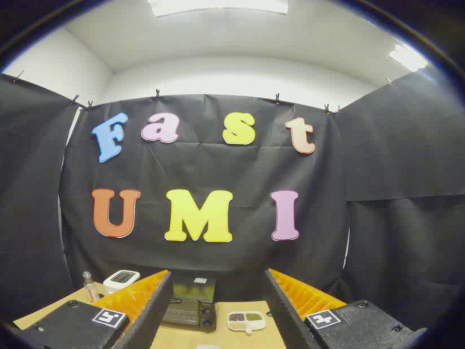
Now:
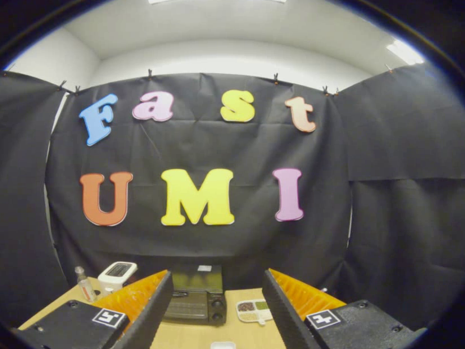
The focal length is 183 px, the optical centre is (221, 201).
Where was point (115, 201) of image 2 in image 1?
[123, 216]
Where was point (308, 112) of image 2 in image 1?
[308, 133]
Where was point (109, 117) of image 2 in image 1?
[119, 136]
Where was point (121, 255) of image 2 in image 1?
[126, 265]
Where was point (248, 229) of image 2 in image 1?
[245, 247]
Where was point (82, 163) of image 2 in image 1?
[94, 178]
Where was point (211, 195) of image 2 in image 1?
[211, 215]
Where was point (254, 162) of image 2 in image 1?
[254, 184]
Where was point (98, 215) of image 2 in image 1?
[107, 227]
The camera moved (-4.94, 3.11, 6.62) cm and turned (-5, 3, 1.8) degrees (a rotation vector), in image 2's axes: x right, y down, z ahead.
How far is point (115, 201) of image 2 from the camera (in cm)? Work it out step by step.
Match in image 1: (123, 216)
Lens distortion: too large to triangulate
Depth by eye ≈ 78.1 cm
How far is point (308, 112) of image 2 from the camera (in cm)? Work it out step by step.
Match in image 1: (308, 133)
Lens distortion: too large to triangulate
Depth by eye ≈ 89.8 cm
